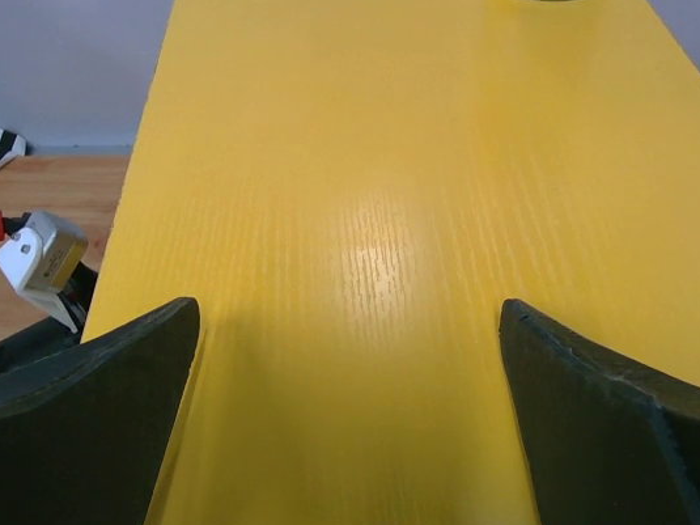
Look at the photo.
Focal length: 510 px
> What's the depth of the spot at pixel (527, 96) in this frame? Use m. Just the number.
0.203
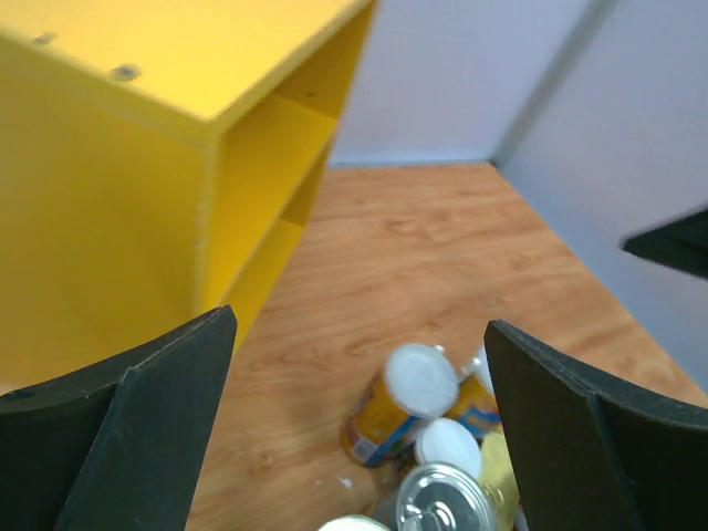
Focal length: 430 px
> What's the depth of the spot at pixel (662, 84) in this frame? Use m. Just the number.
0.735
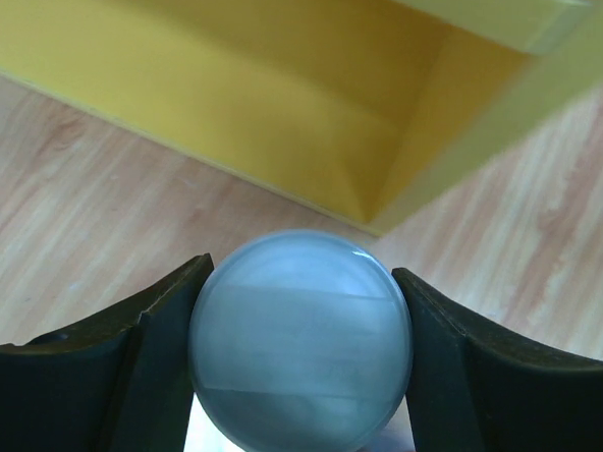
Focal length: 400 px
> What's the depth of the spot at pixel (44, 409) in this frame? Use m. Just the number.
0.056
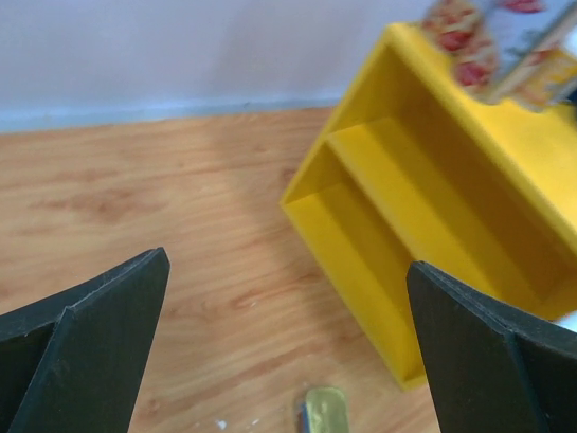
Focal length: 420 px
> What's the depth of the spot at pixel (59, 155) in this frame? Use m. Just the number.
0.599
